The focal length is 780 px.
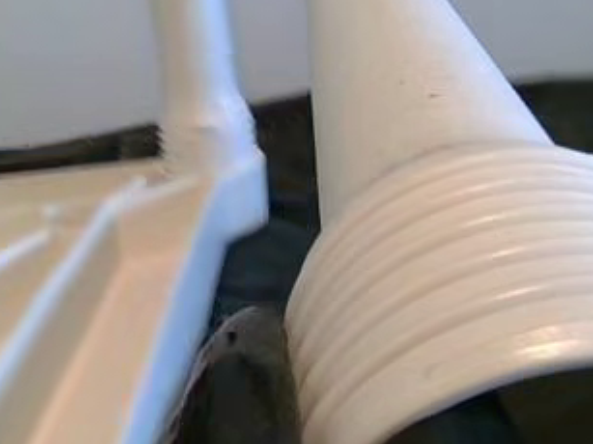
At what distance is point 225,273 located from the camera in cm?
32.2

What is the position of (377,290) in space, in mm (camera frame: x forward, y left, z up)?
(71, -7, -6)

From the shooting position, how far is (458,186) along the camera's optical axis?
7.7 centimetres

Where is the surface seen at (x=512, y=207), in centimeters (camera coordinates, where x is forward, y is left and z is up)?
(7.3, -1.9, 0.1)

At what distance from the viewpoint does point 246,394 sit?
6.5 cm

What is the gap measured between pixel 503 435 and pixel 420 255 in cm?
1.8

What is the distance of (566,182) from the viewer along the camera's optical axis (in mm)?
77

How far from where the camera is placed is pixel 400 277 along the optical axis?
0.071 meters

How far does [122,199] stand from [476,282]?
0.922 feet

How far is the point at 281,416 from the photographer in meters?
0.064

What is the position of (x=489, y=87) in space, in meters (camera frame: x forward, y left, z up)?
(0.114, -0.027, 0.019)

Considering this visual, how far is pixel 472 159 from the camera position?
0.264 feet

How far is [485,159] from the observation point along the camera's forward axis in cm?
8.0

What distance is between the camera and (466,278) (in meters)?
0.067
